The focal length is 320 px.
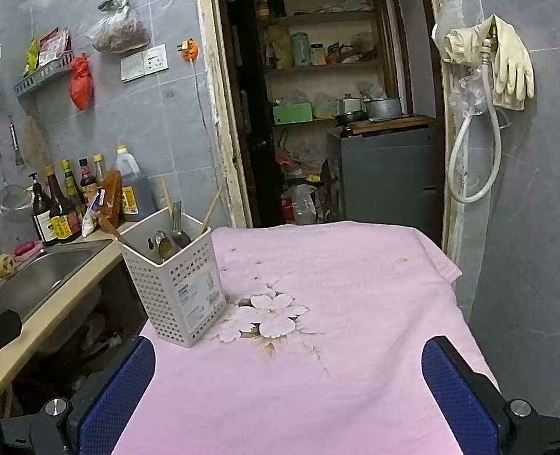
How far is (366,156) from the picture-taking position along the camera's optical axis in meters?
1.251

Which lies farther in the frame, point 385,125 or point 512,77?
point 385,125

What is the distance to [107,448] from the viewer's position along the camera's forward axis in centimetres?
6.2

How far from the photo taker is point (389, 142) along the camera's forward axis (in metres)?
1.226

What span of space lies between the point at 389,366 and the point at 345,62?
2.065m

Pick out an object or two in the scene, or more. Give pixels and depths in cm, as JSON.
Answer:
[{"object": "steel sink", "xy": [41, 277], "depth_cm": 83.7}, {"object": "white perforated utensil holder", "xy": [179, 285], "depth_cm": 39.0}, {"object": "pink flowered cloth", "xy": [294, 407], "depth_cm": 30.4}]

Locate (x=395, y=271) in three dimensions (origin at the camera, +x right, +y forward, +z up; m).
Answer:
(0.201, 0.522, -0.074)

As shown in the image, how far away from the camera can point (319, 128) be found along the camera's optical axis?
2.173 metres

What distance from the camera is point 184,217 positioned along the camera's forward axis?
0.461m

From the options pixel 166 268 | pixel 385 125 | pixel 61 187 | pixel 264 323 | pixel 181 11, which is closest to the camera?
pixel 166 268

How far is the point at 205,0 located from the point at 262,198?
1.188 meters

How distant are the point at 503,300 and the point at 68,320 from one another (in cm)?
126.2

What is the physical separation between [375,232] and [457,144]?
36.1 cm

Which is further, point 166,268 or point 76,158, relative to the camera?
point 76,158

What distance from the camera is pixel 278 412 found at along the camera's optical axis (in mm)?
300

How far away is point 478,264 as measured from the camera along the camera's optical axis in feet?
3.187

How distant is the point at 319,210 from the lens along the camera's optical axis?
1974mm

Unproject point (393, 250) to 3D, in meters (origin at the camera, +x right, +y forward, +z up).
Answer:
(0.220, 0.589, -0.043)
